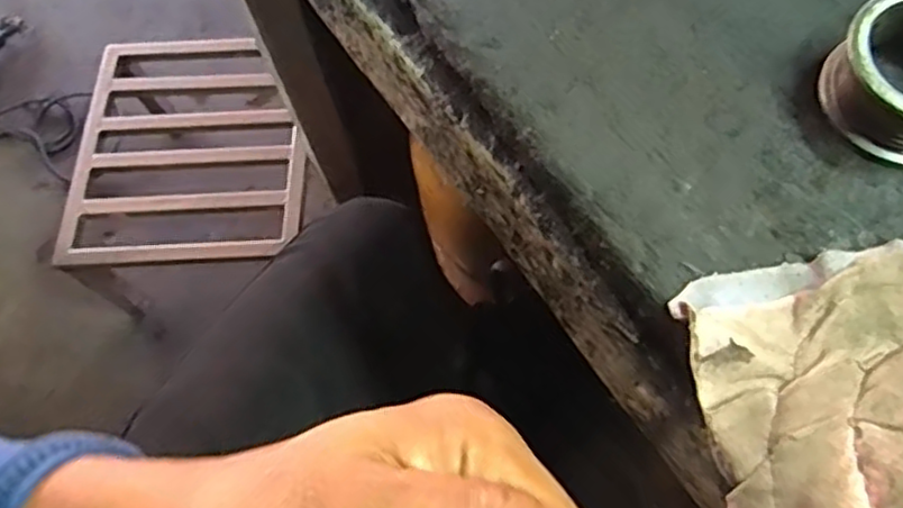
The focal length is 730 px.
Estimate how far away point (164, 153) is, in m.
0.981
